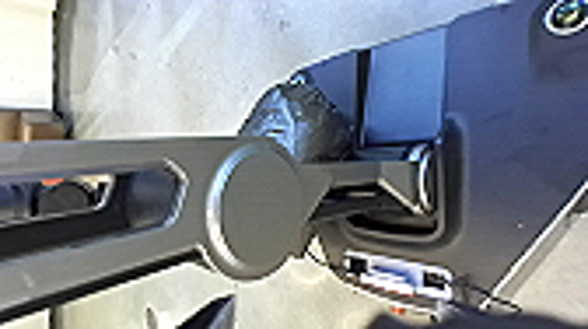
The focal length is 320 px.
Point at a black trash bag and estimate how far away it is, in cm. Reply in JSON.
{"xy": [295, 117], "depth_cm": 56.0}
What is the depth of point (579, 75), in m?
0.448
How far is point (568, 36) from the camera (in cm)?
45.4
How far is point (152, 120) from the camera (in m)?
1.957
